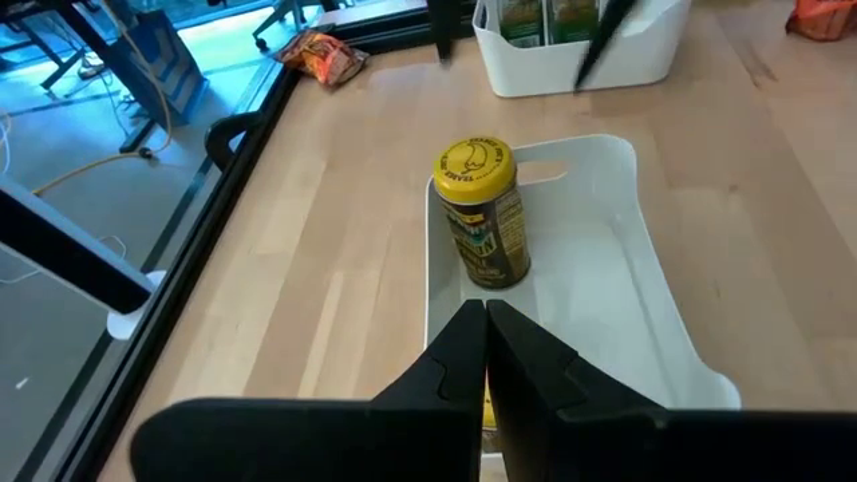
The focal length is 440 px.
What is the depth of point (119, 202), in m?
2.13
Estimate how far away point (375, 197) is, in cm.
43.0
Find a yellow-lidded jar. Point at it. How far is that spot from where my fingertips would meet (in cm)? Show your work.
Where the fingertips would meet: pixel (472, 321), depth ≈ 11.0 cm
Yellow-lidded jar: pixel (474, 166), depth ≈ 25.6 cm
Forward = object depth − fingertip depth = 25.6 − 11.0 = 14.6 cm
Right of the fingertips ≈ 1.5 cm
Down from the fingertips ≈ -6.5 cm
Distance = √(forward² + right² + down²) = √(14.6² + 1.5² + (-6.5)²) = 16.1 cm
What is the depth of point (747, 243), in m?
0.30
